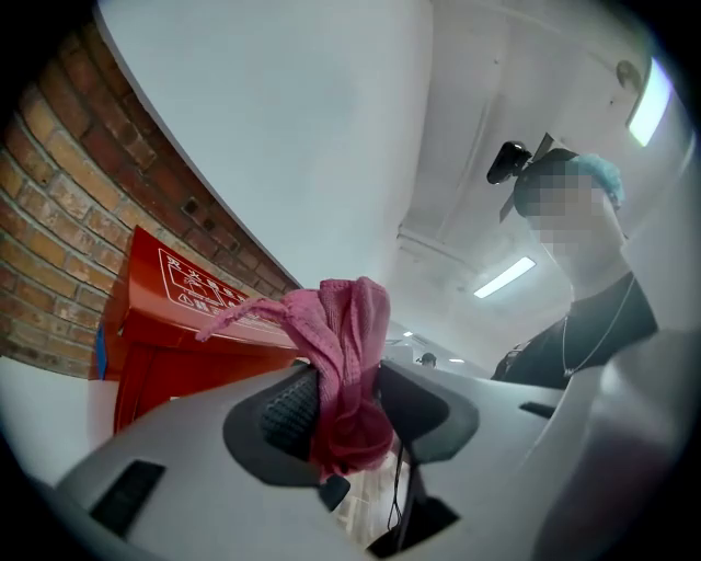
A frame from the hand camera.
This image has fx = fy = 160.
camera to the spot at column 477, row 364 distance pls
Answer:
~9 feet
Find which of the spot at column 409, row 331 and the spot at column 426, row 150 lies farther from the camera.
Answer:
the spot at column 409, row 331
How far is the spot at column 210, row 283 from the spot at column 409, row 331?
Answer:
~12 feet
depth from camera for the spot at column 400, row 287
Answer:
~12 feet
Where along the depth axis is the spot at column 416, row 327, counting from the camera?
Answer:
~11 feet
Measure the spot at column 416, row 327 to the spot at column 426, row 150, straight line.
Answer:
~11 feet
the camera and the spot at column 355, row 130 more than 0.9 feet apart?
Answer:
yes
